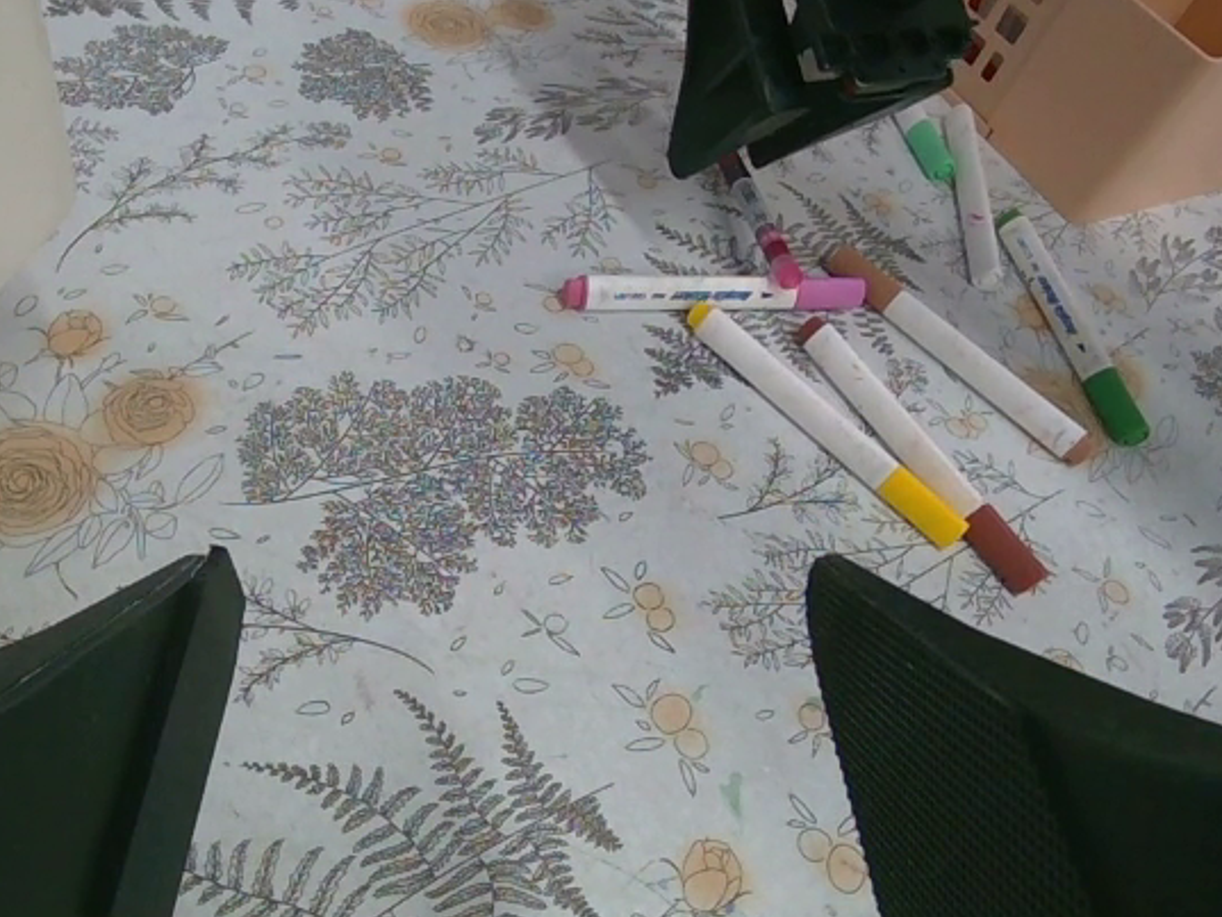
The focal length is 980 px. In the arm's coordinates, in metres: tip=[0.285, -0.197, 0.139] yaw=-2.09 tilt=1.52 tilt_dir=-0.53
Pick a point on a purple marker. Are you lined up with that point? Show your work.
Purple marker: at (588, 294)
Going straight down, the gripper lands at: (425, 814)
Gap right in the image ≈ 0.046 m
Gap up in the image ≈ 0.183 m
Image right, in the arm's axes = (cos(yaw), sin(yaw)) = (cos(-2.09), sin(-2.09)) = (-0.496, -0.868)
Image up, in the arm's axes = (-sin(yaw), cos(yaw)) = (0.868, -0.496)
Move = gap right × image right + gap up × image up = 0.046 × (-0.496, -0.868) + 0.183 × (0.868, -0.496) = (0.136, -0.131) m
New position = tip + move = (0.285, -0.197) + (0.136, -0.131) = (0.421, -0.328) m
Distance to move = √(0.136² + (-0.131)²) = 0.189 m
Lined up (within 0.02 m)? 0.189 ≥ 0.02, so no
